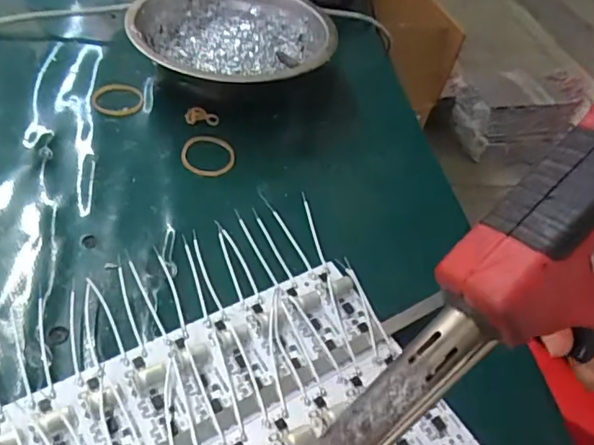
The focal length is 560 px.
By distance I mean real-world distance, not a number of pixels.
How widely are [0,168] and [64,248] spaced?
71 mm

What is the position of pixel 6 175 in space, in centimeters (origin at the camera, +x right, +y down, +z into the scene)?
(-15.2, -2.5, 28.2)

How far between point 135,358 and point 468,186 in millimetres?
1434

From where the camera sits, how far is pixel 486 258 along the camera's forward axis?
16.7 cm

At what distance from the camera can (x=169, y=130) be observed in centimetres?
32.6

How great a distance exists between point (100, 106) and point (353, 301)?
19.7cm

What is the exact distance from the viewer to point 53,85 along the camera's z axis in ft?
1.127

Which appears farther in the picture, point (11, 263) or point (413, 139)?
point (413, 139)

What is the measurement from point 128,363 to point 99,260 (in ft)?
0.196

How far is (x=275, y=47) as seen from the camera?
0.366 m

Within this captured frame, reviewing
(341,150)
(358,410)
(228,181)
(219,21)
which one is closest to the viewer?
(358,410)

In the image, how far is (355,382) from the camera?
8.94 inches

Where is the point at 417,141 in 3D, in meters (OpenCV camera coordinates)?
(0.074, -0.050, 0.356)

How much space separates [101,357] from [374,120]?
232mm

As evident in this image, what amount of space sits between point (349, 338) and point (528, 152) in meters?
1.436

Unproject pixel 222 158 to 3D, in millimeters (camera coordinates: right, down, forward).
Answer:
(-42, -36, 312)

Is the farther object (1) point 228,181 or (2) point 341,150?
(2) point 341,150

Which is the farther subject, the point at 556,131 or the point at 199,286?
the point at 556,131

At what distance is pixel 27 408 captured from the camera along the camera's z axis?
0.642 ft

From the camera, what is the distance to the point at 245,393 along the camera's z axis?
215 mm

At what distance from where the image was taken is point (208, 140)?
32.1 cm

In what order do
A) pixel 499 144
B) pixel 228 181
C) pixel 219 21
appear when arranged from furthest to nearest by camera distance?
pixel 499 144 → pixel 219 21 → pixel 228 181

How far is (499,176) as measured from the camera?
1542mm
